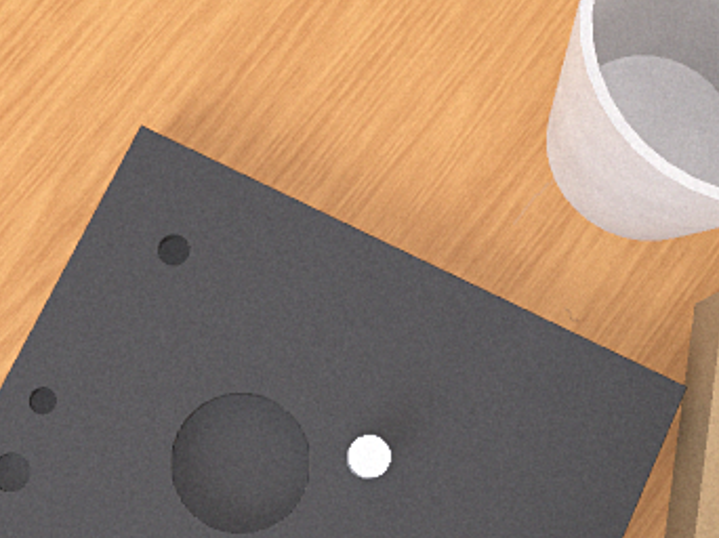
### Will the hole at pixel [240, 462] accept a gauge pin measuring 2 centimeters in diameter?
Yes

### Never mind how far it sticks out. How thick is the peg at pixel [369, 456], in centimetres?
1

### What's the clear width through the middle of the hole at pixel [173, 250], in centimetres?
1

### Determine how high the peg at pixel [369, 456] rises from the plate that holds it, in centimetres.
1

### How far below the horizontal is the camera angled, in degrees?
77

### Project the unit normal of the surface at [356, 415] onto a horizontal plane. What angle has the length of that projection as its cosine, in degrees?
90

